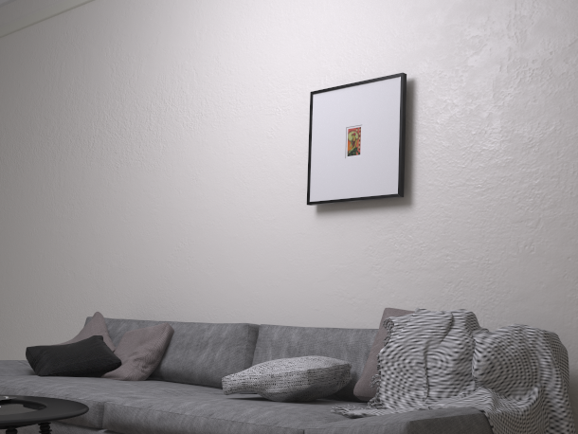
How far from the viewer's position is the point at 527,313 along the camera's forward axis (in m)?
3.37

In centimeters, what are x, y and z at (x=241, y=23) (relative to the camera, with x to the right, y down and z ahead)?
(-27, -109, 479)

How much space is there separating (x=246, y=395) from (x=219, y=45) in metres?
2.21

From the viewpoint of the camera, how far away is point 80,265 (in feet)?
18.6

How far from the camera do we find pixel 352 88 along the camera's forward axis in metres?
4.08

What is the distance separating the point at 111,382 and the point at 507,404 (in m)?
1.97

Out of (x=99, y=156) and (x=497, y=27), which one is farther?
(x=99, y=156)

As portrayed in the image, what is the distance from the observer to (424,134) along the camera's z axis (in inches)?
151

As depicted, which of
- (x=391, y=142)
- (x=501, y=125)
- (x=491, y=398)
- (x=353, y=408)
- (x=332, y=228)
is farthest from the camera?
(x=332, y=228)

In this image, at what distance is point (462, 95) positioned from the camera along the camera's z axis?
3711 millimetres

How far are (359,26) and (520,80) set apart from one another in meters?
0.98

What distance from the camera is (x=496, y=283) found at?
3485 millimetres

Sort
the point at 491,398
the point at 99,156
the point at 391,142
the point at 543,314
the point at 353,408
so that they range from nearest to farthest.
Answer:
1. the point at 491,398
2. the point at 353,408
3. the point at 543,314
4. the point at 391,142
5. the point at 99,156

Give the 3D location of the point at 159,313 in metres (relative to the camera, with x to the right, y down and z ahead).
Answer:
(-0.77, 0.57, 5.02)

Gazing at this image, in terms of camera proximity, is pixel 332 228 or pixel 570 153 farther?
pixel 332 228

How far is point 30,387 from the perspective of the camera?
382 cm

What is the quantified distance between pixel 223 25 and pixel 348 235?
159 centimetres

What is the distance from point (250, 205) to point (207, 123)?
635 millimetres

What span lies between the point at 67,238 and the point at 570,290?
365 cm

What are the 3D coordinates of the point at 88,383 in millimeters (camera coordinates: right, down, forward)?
(-915, 762, 3851)

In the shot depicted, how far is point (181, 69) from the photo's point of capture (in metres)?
5.13

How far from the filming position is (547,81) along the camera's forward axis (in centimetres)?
344
